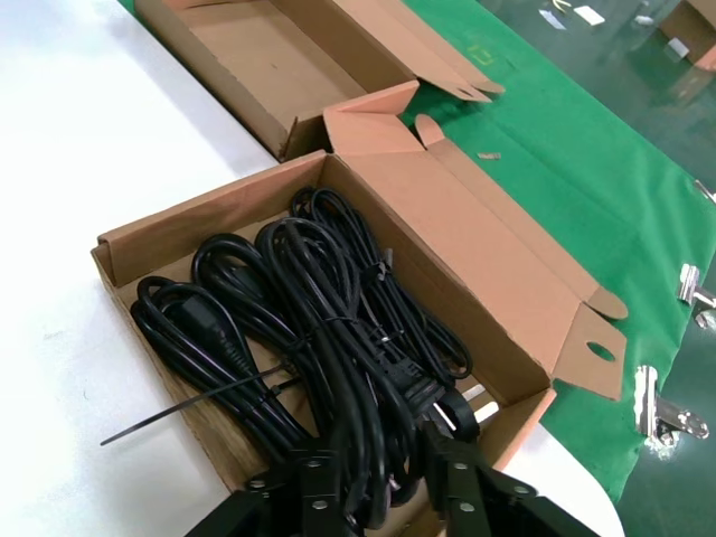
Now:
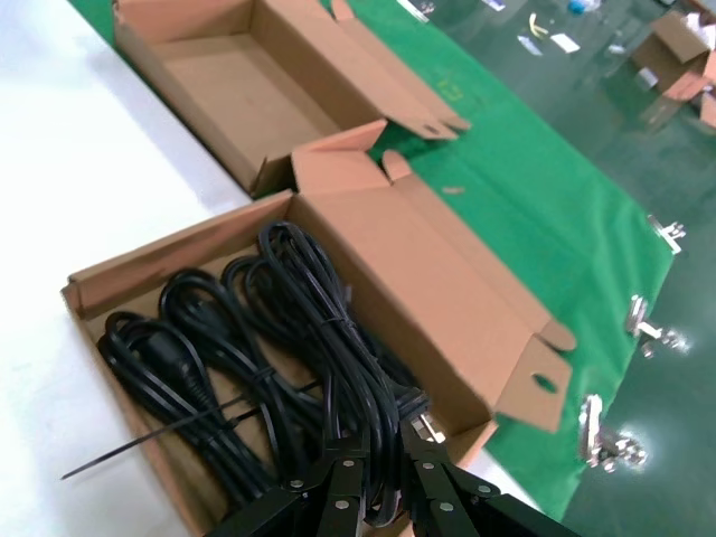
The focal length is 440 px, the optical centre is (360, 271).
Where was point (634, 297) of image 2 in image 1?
[686, 265]
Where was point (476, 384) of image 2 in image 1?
[530, 350]
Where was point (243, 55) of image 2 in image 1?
[265, 21]
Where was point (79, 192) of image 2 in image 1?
[105, 159]
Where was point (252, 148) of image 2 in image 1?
[280, 111]
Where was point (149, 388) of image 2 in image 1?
[184, 355]
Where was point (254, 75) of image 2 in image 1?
[278, 41]
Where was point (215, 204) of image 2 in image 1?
[244, 168]
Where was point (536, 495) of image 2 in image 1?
[595, 469]
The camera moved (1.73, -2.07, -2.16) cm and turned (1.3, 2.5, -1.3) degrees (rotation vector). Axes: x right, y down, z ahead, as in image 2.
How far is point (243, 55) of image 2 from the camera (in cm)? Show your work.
In image 1: (265, 21)
Lens distortion: small
Without the rotation = (265, 21) rotated by (-1.3, -2.5, 1.3) degrees = (252, 29)
Shift in y = 29 - 55 = -26 px
Pixels from centre = 29 - 271 = -242 px
Depth = (focal length · move down - pixels from centre · move ahead) / shift = (440 · (-2.07) - (-242) · (-2.16)) / (-26) = (-910.8 - 522.72) / (-26) = -1433.52 / (-26) = 55.1 cm
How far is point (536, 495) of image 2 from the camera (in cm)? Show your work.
In image 1: (595, 469)
Lens distortion: small
Without the rotation = (595, 469) rotated by (-1.3, -2.5, 1.3) degrees = (569, 482)
Shift in x = 569 - 536 = 33 px
Pixels from centre = 569 - 360 = 209 px
Depth = (focal length · move right - pixels from centre · move ahead) / shift = (440 · 1.73 - 209 · (-2.16)) / 33 = (761.2 - (-451.44)) / 33 = 1212.64 / 33 = 36.7 cm
